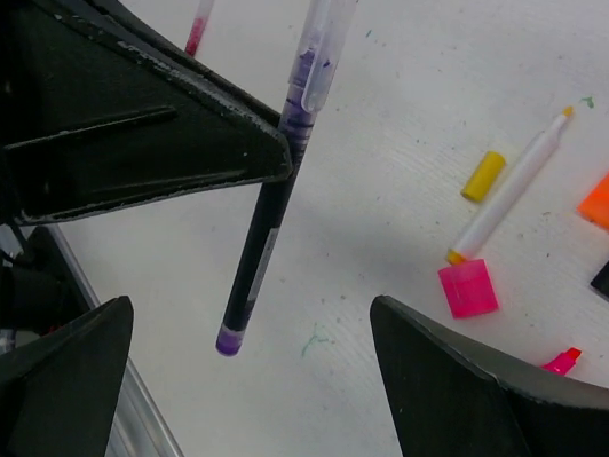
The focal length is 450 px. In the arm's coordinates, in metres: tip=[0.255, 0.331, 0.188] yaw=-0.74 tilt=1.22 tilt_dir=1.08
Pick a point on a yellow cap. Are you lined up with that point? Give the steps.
Yellow cap: at (491, 165)
Going straight down, the gripper lands at: (256, 288)
Gap right in the image ~ 0.064 m
Gap up in the image ~ 0.089 m
Image right, in the arm's axes = (cos(yaw), sin(yaw)) = (cos(-0.74), sin(-0.74)) = (0.738, -0.674)
Image up, in the arm's axes = (-sin(yaw), cos(yaw)) = (0.674, 0.738)
Move = gap right * image right + gap up * image up = 0.064 * (0.738, -0.674) + 0.089 * (0.674, 0.738) = (0.107, 0.023) m
Target = tip + move = (0.255, 0.331) + (0.107, 0.023) = (0.362, 0.354) m
Distance to move = sqrt(0.107**2 + 0.023**2) = 0.109 m
Lined up (within 0.02 m)? 0.109 >= 0.02, so no
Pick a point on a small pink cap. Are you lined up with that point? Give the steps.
Small pink cap: at (466, 282)
Going straight down, the gripper lands at: (256, 288)
Gap right in the image ~ 0.041 m
Gap up in the image ~ 0.019 m
Image right, in the arm's axes = (cos(yaw), sin(yaw)) = (cos(-0.74), sin(-0.74)) = (0.738, -0.674)
Image up, in the arm's axes = (-sin(yaw), cos(yaw)) = (0.674, 0.738)
Move = gap right * image right + gap up * image up = 0.041 * (0.738, -0.674) + 0.019 * (0.674, 0.738) = (0.043, -0.014) m
Target = tip + move = (0.255, 0.331) + (0.043, -0.014) = (0.298, 0.317) m
Distance to move = sqrt(0.043**2 + (-0.014)**2) = 0.045 m
Lined up (within 0.02 m)? 0.045 >= 0.02, so no
